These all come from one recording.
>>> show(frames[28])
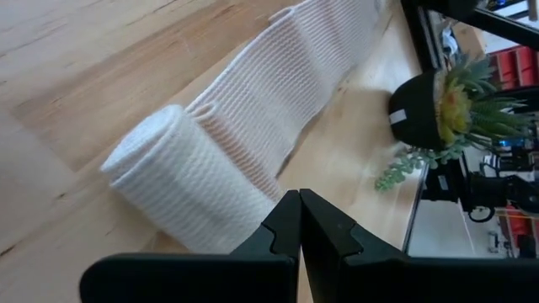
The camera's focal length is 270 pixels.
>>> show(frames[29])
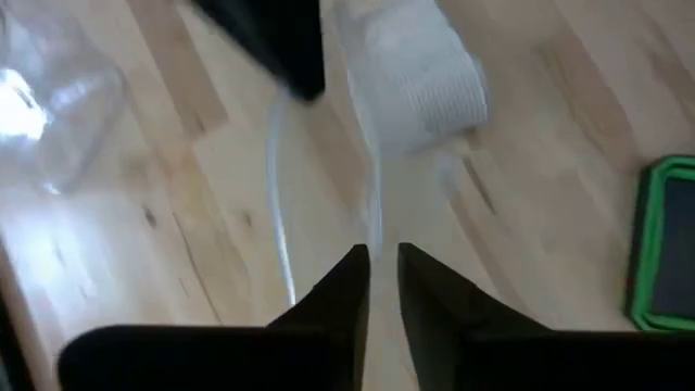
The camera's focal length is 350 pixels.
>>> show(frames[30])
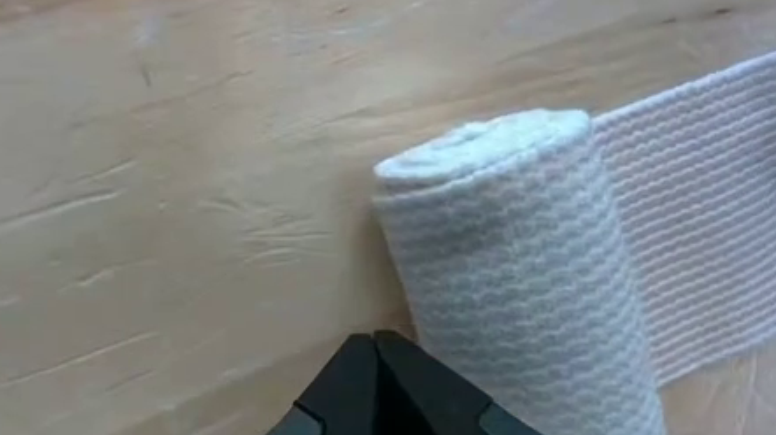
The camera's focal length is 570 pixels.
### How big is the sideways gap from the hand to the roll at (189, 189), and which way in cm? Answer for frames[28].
4.5 cm to the left, more or less.

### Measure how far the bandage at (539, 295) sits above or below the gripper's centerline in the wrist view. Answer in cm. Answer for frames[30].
Moving 0.8 cm up aligns it.

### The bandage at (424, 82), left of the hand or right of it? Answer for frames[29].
Right for the bandage at (424, 82).

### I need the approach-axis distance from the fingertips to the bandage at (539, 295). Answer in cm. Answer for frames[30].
That'd be 1.1 cm.

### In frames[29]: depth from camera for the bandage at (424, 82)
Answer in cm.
Somewhere near 23.3 cm.

